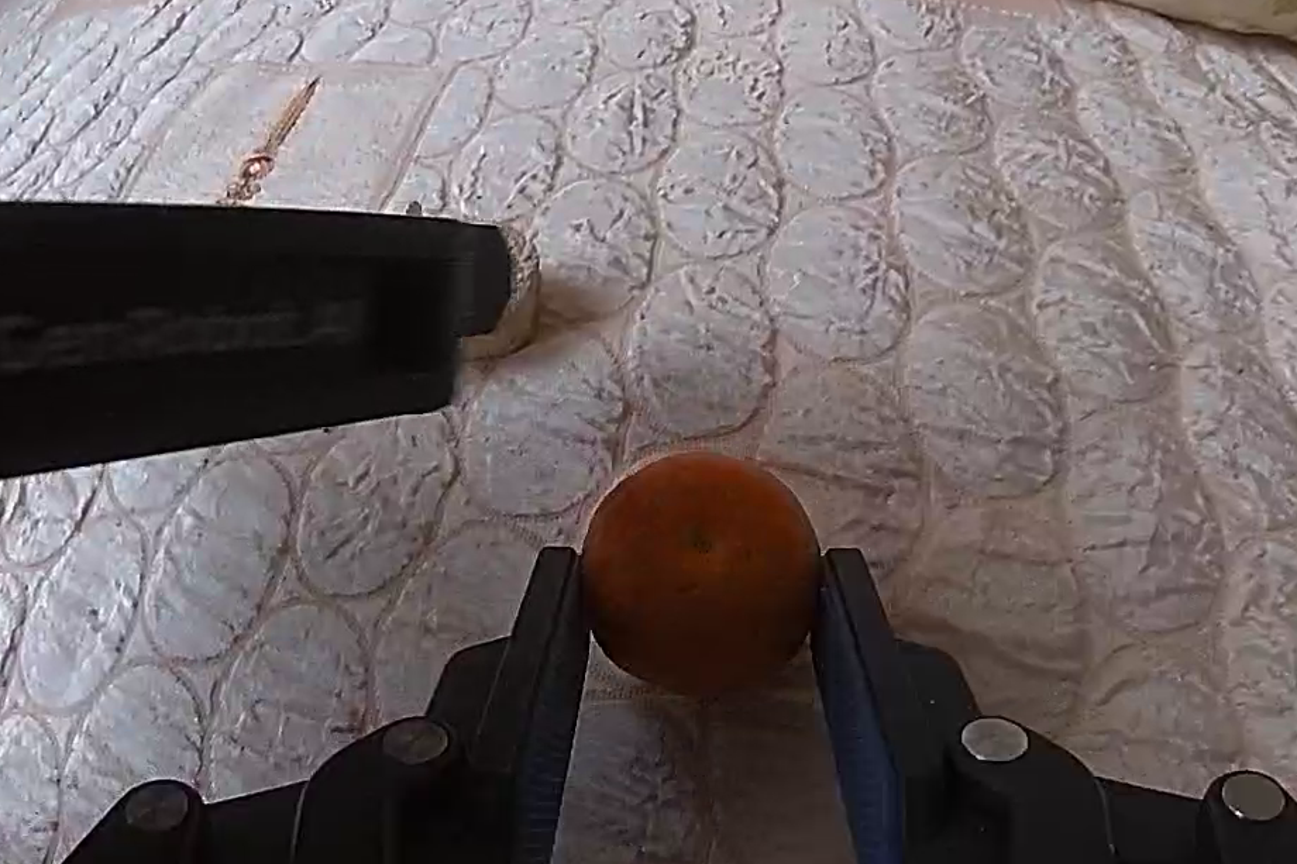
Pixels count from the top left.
I'm curious how wide the tan round fruit located at x=695, y=548 is.
A. 0.031 m
B. 0.051 m
A
Please report the distance between the lens and the tan round fruit located at x=695, y=548.
A. 0.064 m
B. 0.109 m
B
